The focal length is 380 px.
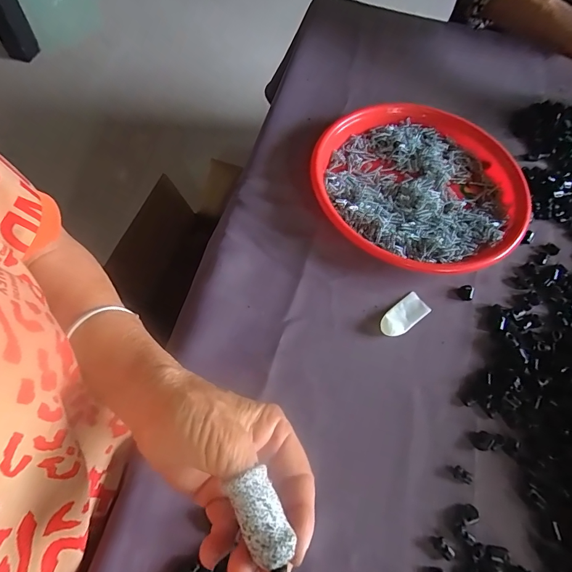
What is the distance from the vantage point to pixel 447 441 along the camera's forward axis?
32.3 centimetres

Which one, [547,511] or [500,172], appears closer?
[547,511]

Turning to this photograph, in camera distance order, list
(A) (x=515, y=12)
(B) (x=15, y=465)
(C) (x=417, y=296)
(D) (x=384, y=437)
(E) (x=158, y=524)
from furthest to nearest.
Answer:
(A) (x=515, y=12)
(C) (x=417, y=296)
(D) (x=384, y=437)
(E) (x=158, y=524)
(B) (x=15, y=465)

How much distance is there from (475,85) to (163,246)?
63.8 centimetres

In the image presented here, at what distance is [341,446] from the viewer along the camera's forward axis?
0.320 metres

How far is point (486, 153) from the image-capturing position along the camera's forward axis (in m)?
0.460

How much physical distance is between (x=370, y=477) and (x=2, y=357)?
0.267m

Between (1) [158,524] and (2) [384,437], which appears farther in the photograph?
(2) [384,437]

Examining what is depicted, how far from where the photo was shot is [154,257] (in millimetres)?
822

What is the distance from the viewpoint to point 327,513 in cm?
29.3

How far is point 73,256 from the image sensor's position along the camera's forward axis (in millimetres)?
292

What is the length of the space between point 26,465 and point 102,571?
0.396 feet

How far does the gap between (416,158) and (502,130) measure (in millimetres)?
150

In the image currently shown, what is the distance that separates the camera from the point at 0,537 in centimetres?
20.3

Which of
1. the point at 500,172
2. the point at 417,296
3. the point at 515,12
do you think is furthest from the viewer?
the point at 515,12

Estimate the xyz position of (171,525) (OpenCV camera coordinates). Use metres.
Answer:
(-0.085, 0.177, 0.282)

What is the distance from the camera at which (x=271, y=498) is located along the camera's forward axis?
0.644 ft

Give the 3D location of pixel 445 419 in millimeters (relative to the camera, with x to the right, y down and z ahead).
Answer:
(138, 116, 332)

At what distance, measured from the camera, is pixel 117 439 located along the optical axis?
1.011 feet

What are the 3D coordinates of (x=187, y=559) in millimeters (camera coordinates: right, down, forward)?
(-70, 194, 272)

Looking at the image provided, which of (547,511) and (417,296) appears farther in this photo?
(417,296)

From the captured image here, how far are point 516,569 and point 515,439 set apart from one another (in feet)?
0.303

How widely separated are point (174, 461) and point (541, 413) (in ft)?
0.983
